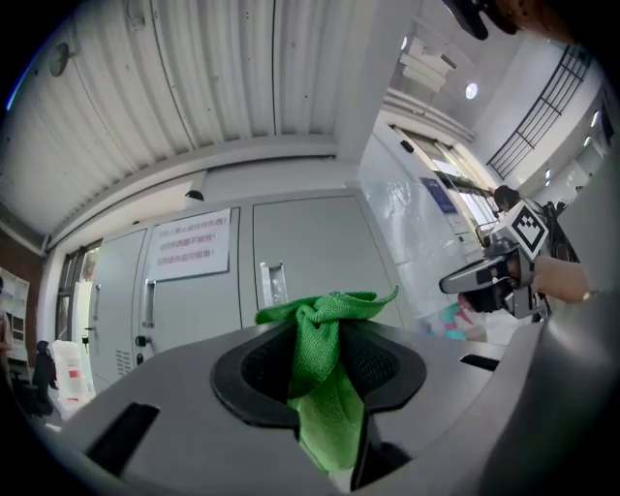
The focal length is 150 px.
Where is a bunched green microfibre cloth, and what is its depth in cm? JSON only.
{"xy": [330, 312], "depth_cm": 8.4}
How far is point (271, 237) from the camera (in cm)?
29.6
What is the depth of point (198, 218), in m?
0.30
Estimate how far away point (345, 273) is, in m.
0.28
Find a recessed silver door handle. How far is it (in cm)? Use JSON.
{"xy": [273, 283], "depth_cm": 25.9}
